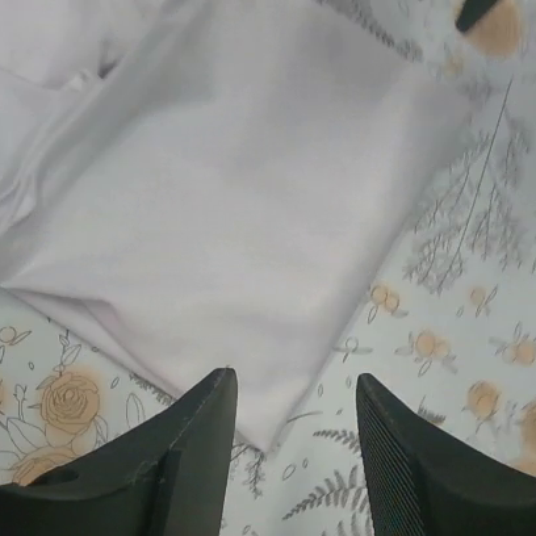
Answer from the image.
In image coordinates, the gripper lies on the following side of the white fabric at (42, 40): right.
In image coordinates, the gripper lies on the following side of the white cloth at (204, 216): right.
